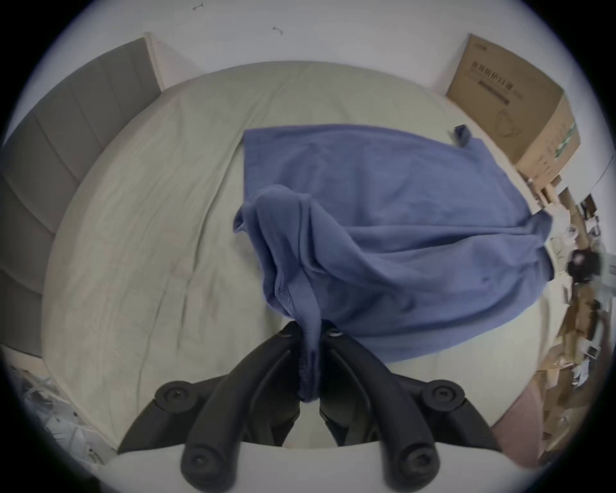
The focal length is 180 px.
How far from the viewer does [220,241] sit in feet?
0.52

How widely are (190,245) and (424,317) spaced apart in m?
0.23

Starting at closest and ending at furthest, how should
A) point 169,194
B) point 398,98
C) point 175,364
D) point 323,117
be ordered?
point 175,364
point 169,194
point 323,117
point 398,98

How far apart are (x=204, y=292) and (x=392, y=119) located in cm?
42.2

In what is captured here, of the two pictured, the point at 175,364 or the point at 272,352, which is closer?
the point at 272,352

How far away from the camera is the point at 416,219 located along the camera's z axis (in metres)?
0.17

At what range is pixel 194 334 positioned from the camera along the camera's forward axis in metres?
0.12

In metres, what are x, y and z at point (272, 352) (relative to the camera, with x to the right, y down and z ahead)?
(-0.016, 0.047, 0.073)

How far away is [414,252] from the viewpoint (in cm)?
15.5

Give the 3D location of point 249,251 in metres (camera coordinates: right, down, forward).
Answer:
(-0.052, 0.003, 0.157)

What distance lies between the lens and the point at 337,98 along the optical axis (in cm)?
30.8

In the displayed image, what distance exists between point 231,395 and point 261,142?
26.0 centimetres

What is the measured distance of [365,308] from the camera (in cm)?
13.5

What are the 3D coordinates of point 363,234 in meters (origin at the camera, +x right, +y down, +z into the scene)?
(0.048, -0.012, 0.155)

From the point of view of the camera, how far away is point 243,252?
156mm

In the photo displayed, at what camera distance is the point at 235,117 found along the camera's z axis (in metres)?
0.26

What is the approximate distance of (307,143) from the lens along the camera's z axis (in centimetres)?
21.2

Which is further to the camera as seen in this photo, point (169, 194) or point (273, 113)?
point (273, 113)

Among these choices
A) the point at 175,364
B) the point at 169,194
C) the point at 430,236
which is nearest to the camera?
the point at 175,364

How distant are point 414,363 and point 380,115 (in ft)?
1.34

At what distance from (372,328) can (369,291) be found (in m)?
0.03

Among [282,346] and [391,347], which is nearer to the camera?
[282,346]

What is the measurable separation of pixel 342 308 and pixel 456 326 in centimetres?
12.4
